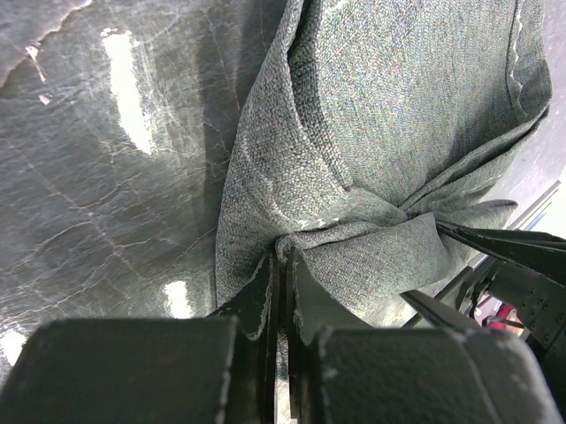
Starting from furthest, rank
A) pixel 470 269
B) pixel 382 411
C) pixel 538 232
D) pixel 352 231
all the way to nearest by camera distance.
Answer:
pixel 470 269 > pixel 538 232 > pixel 352 231 > pixel 382 411

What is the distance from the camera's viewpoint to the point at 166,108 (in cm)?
9.6

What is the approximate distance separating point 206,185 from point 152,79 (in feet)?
0.123

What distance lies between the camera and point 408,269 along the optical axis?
18.8 centimetres

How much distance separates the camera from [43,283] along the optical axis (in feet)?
0.308

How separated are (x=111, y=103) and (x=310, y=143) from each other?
0.192 feet

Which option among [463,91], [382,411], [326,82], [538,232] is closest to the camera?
[382,411]

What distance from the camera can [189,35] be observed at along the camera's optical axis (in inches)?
3.59

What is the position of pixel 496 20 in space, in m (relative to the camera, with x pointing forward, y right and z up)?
(0.201, 0.122, 0.113)

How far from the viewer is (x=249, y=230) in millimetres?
128

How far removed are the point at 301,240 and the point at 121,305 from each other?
72mm

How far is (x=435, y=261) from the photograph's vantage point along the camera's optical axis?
0.695 feet

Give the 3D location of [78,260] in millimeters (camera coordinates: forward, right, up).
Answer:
(98, -60, -13)

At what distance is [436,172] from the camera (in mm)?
225

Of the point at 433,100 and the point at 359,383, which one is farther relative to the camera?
the point at 433,100

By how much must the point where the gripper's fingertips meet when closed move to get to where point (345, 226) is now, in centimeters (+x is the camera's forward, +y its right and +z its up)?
(2.0, 3.0, 1.2)

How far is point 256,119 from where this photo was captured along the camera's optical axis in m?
0.111

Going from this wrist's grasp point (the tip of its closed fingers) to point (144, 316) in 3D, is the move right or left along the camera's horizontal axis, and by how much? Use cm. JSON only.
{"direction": "left", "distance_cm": 4.9}

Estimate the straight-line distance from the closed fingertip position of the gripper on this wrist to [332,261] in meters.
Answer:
0.025

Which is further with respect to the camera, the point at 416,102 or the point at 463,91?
the point at 463,91

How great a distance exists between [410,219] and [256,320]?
169mm

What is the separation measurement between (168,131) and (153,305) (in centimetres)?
6.3

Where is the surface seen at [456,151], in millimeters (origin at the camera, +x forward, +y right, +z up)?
(232, 114, 42)

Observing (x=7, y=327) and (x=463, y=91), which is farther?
(x=463, y=91)

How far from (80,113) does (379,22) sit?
114mm

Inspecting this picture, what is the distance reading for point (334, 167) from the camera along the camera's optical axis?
12.7 centimetres

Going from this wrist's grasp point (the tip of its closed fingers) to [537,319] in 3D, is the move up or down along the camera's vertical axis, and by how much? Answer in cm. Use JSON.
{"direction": "down", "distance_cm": 4.8}
